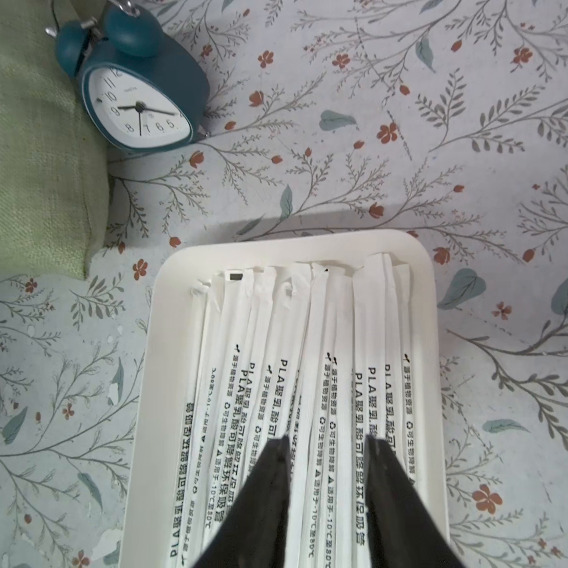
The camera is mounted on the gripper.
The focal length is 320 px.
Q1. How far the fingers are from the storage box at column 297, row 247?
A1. 14.0 centimeters

